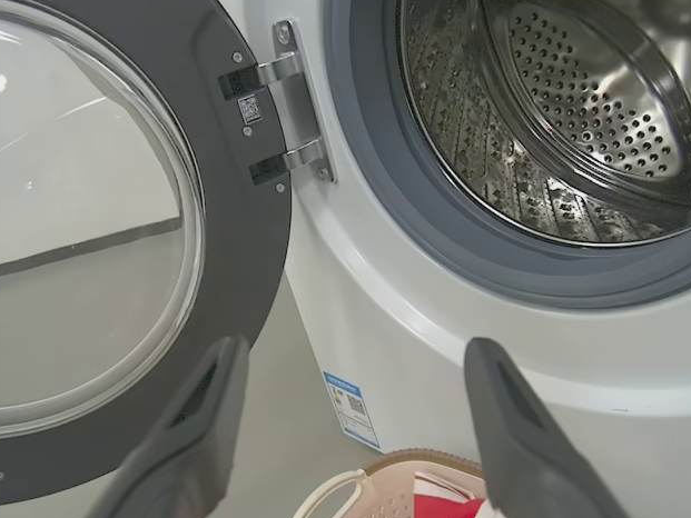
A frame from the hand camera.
farther-by the spot at (502, 125) vs the spot at (648, 341)	10.7 in
range to the spot at (327, 488)	17.7 in
measured depth of the spot at (194, 222)	16.3 in
the spot at (480, 203) depth estimate	17.9 in
the spot at (199, 173) depth value	15.9 in
measured depth of the spot at (533, 151)	24.2 in
